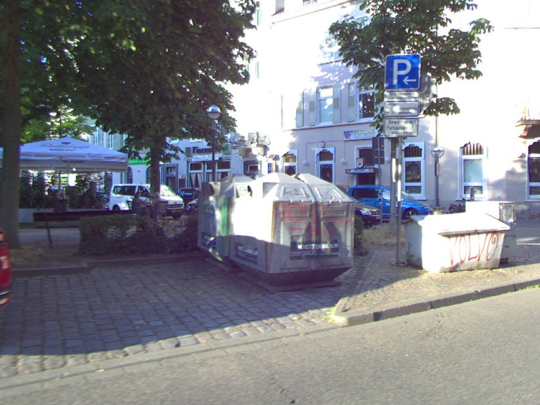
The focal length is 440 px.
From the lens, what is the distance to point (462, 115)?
925 inches

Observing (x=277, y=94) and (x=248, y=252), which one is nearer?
(x=248, y=252)

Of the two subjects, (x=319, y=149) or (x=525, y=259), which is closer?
(x=525, y=259)

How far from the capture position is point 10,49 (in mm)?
7606

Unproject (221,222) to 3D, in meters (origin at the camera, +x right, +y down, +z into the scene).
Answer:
(-0.80, 0.32, 7.46)

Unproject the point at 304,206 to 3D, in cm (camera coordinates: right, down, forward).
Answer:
(49, 6, 627)

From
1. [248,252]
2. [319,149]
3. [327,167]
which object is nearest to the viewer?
[248,252]

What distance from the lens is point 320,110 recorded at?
29.3 meters

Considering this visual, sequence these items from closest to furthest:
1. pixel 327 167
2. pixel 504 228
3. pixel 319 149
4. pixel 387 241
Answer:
pixel 504 228 → pixel 387 241 → pixel 319 149 → pixel 327 167

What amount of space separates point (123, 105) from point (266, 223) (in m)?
5.75

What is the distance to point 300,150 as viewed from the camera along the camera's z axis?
30061mm

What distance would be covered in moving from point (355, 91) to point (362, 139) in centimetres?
295

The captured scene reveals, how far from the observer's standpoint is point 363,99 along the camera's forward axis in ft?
97.8

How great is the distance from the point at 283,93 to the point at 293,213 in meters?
25.9

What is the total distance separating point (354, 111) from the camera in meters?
27.5

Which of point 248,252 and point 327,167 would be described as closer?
point 248,252

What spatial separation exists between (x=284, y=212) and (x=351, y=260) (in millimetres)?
2637

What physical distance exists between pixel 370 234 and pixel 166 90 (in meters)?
6.04

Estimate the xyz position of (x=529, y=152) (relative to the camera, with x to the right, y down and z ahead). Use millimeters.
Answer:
(13478, -2505, 22716)

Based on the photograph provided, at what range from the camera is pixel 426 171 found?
81.5 ft

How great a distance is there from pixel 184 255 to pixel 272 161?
75.7ft

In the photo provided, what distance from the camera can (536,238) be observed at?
39.9 ft

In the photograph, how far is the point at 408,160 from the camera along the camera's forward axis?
28032mm
